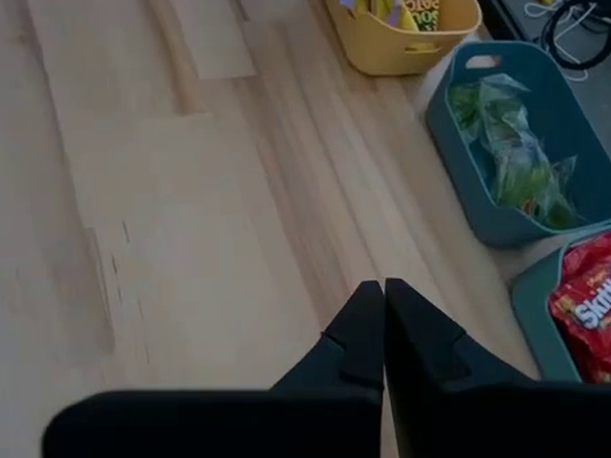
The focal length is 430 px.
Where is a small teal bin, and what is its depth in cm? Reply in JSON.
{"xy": [503, 226], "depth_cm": 28.6}
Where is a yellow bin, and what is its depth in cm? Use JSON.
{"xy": [388, 50], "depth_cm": 32.9}
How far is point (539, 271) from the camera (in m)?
0.282
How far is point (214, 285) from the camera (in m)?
0.252
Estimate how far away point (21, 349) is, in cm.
21.2
